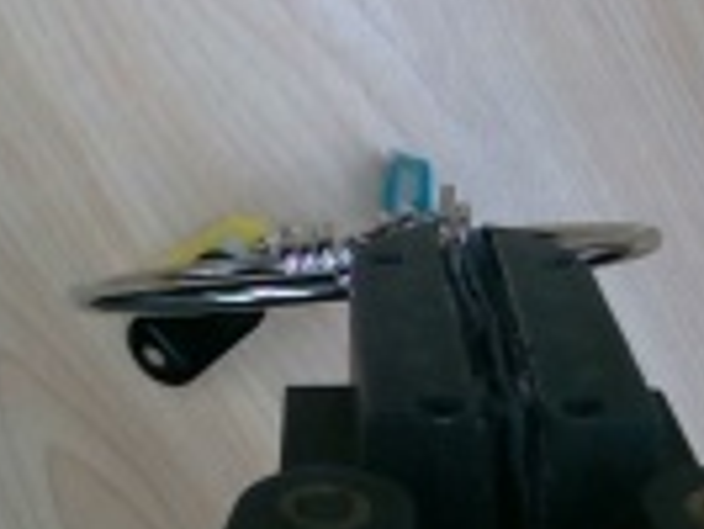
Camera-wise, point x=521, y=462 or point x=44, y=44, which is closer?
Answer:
point x=521, y=462
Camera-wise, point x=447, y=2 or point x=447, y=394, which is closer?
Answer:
point x=447, y=394
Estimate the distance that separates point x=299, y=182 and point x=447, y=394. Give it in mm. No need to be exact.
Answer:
214
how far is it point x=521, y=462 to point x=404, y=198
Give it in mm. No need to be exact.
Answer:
217
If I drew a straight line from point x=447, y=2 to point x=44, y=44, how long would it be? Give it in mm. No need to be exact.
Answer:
102
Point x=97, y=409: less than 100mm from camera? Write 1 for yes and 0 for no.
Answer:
0
